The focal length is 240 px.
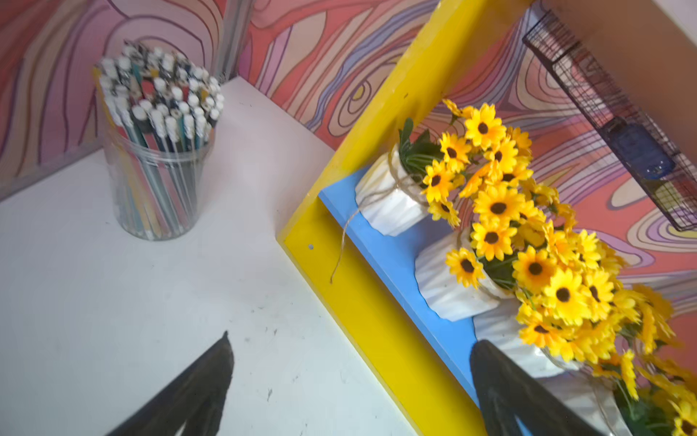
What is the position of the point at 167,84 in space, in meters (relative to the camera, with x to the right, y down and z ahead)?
(-0.141, -0.094, 0.188)

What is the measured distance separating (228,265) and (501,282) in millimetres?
322

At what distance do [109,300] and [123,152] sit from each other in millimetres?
150

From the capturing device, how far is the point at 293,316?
0.342 m

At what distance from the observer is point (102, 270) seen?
10.13 inches

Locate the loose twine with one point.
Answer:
[341,245]

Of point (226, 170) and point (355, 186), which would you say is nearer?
point (355, 186)

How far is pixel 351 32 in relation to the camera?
1.547 feet

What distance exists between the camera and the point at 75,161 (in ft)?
0.972

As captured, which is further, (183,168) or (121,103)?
(183,168)

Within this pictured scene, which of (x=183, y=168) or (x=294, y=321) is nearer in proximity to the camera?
(x=183, y=168)

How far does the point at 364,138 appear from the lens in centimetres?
25.6

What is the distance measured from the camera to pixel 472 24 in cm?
22.3

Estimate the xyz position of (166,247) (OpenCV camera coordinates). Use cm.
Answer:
(-22.6, 3.8, 29.8)

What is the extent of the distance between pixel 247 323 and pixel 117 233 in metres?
0.178

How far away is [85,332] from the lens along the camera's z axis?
0.229 m

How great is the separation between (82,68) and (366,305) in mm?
465

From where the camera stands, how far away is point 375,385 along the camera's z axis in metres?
0.358
